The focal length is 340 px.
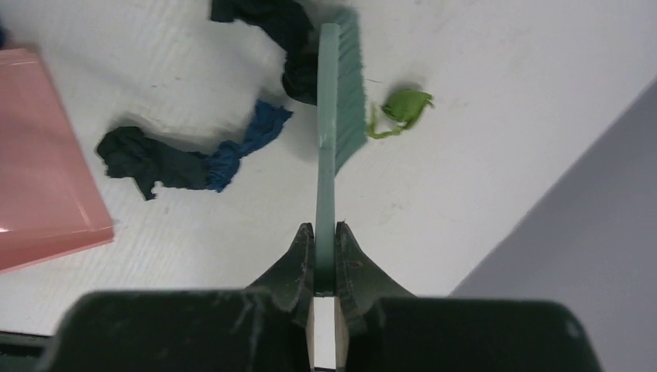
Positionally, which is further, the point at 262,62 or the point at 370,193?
the point at 370,193

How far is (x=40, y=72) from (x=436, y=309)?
10.57 inches

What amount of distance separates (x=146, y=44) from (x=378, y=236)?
0.888 ft

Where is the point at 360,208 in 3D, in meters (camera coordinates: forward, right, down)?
(0.336, 0.032, 0.019)

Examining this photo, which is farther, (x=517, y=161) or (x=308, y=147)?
(x=517, y=161)

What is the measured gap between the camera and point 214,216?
0.293m

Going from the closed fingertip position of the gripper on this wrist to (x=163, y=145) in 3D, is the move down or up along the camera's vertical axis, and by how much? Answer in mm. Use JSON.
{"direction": "up", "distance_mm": 49}

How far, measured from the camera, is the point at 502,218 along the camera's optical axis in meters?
0.412

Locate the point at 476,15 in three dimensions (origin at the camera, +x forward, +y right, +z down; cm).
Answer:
(26.6, 11.9, -13.9)

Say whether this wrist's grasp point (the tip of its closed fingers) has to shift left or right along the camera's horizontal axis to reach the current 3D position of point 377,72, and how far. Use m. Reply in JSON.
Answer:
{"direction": "right", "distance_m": 0.040}

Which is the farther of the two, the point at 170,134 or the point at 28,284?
the point at 28,284

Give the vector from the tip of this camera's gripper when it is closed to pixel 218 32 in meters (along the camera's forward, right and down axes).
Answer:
(0.071, -0.072, -0.122)

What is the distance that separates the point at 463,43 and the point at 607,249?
30.6 cm

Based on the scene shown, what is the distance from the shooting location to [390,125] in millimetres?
296

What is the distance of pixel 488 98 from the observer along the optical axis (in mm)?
312

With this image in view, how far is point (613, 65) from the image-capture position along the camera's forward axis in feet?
1.100

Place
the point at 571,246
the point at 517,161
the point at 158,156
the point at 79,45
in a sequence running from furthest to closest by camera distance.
the point at 571,246, the point at 517,161, the point at 158,156, the point at 79,45

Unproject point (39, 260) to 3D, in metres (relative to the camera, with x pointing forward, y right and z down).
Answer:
(0.265, -0.232, 0.057)

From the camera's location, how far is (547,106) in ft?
1.109

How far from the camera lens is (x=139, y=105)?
0.230 m

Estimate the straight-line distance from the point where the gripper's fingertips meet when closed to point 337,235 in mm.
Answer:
29

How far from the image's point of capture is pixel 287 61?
231 millimetres

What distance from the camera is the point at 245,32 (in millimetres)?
225

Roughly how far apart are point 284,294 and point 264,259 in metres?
0.274

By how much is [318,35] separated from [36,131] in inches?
7.90

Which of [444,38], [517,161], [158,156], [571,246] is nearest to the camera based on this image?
[158,156]

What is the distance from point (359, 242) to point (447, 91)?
174 mm
